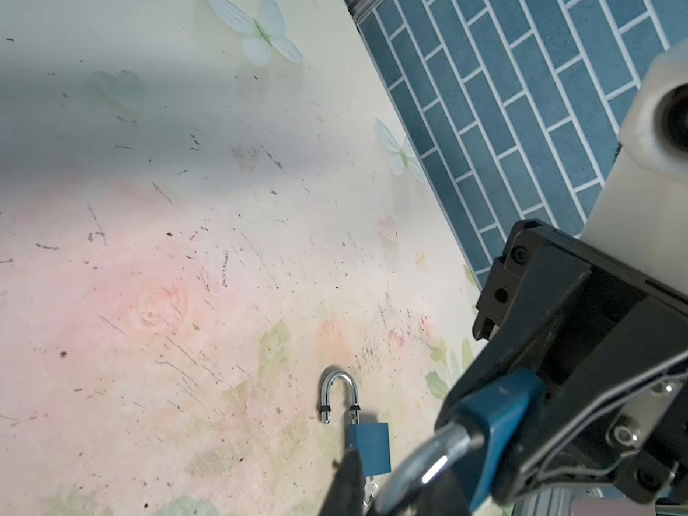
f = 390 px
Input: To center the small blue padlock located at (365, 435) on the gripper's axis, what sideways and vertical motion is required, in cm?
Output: The gripper should go 1.9 centimeters left and 21.0 centimeters down.
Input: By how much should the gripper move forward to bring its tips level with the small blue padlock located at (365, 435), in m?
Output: 0.175 meters more.
